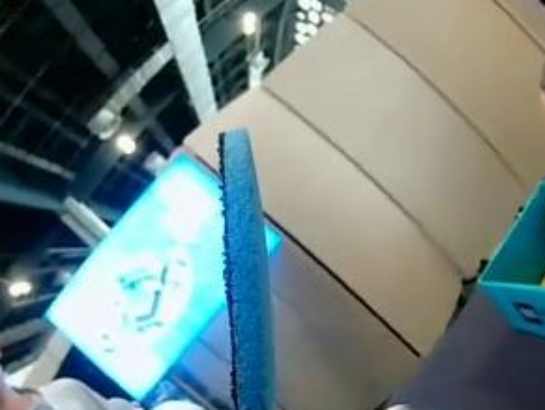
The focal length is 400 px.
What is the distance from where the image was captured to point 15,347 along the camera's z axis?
18.188 feet

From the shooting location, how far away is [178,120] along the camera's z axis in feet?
22.612

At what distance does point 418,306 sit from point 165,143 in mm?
5783

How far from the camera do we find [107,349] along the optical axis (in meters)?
1.637

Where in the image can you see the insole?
[248,324]

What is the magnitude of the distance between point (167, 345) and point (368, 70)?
1979 mm

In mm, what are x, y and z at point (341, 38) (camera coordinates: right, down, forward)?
(437, -1102, 2384)

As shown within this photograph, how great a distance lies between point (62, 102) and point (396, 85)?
482.0cm

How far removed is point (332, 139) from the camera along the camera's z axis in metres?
2.293

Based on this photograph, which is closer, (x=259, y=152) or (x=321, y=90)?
(x=259, y=152)

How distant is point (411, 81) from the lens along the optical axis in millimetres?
2377

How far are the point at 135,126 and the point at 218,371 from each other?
5021mm

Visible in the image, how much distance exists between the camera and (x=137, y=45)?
17.778 feet

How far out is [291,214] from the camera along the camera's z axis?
6.648ft

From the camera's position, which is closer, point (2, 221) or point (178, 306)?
point (178, 306)

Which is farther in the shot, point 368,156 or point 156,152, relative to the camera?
point 156,152

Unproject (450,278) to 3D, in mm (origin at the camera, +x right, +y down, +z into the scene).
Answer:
(1096, 405, 2226)

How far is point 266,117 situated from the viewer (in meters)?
2.219
